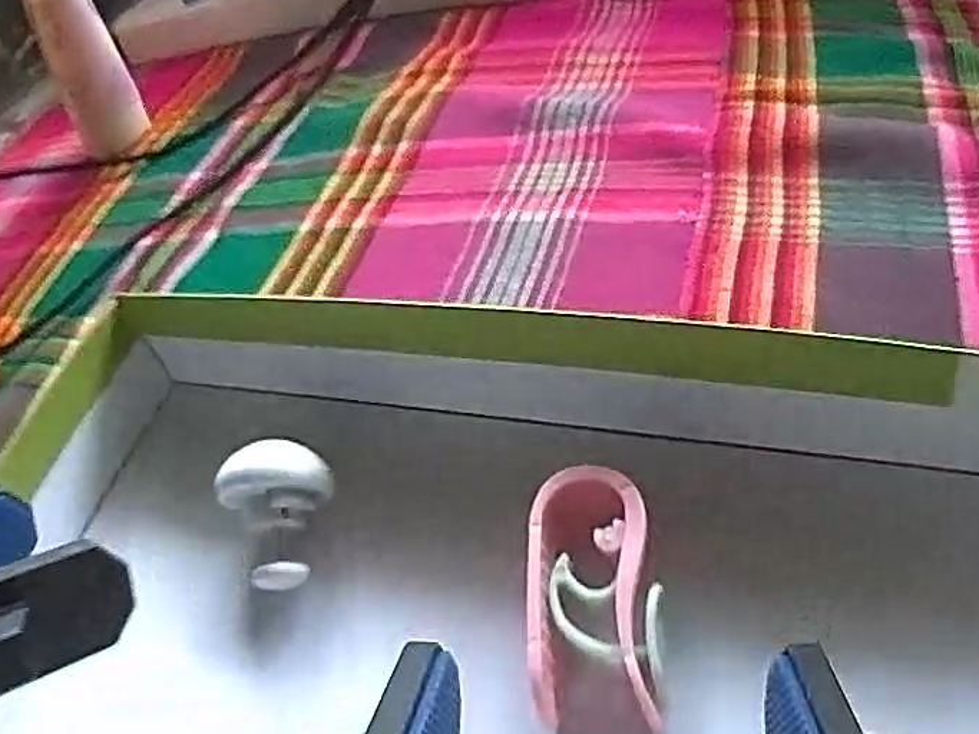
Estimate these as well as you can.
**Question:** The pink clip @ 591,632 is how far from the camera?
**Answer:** The pink clip @ 591,632 sits about 15.5 centimeters away.

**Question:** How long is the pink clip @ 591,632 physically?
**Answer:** Around 4.9 centimeters, longest side.

